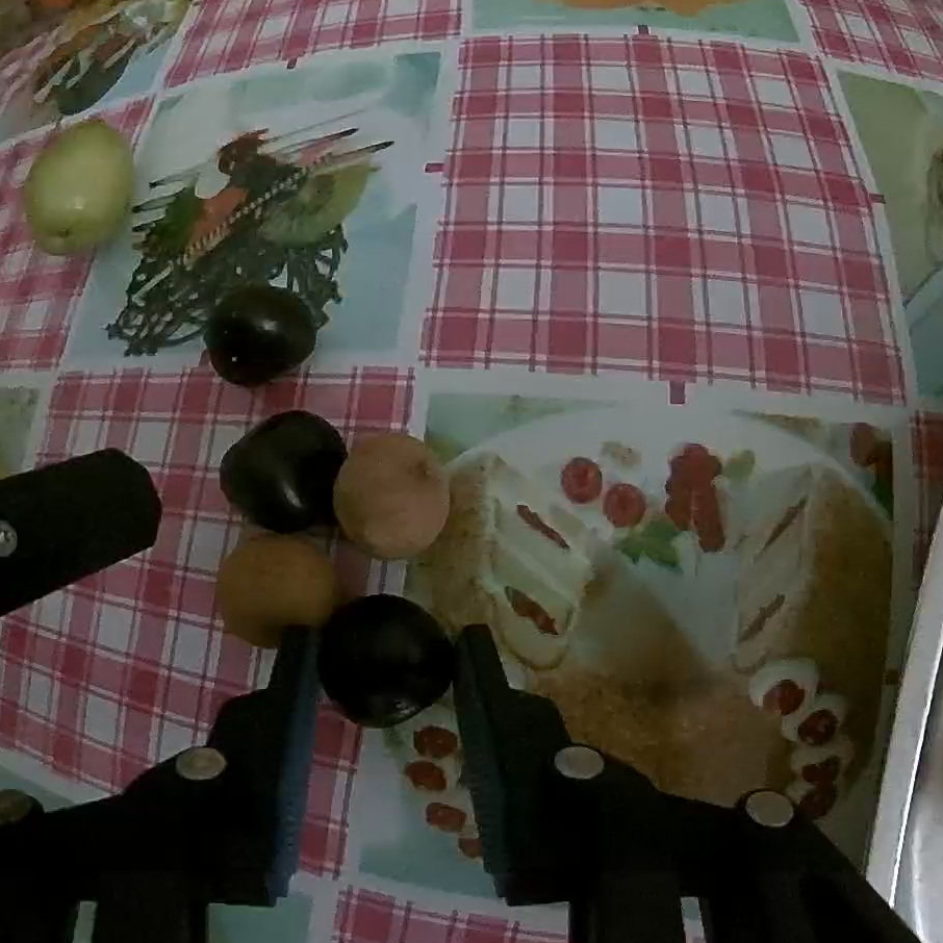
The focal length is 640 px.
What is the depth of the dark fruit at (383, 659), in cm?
12.9
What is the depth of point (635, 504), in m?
0.131
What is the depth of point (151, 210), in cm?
19.8
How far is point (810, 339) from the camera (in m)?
0.125
